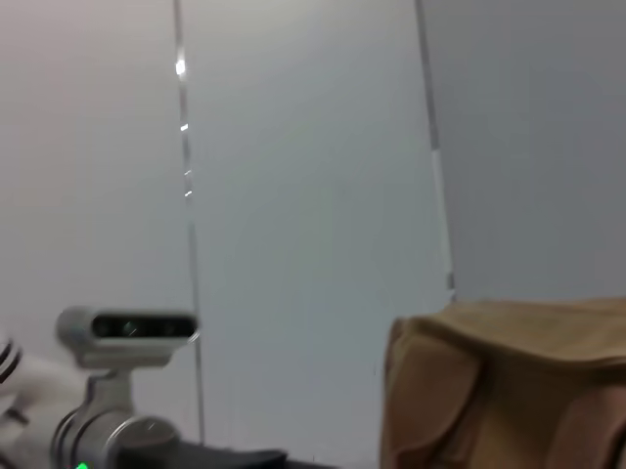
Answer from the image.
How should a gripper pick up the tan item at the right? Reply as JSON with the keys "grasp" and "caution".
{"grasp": "pinch a fold or the top edge", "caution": "it looks soft, so lift slowly and expect it to sag"}

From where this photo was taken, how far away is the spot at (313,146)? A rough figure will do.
Approximately 90 cm.

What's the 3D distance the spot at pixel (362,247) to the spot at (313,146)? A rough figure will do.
Approximately 17 cm.

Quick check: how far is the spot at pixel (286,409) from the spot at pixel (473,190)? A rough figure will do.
Approximately 44 cm.

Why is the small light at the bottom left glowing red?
The small light at the bottom left is glowing green, not red.

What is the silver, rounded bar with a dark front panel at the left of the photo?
A depth camera

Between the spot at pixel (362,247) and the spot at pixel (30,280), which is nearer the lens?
The spot at pixel (30,280).

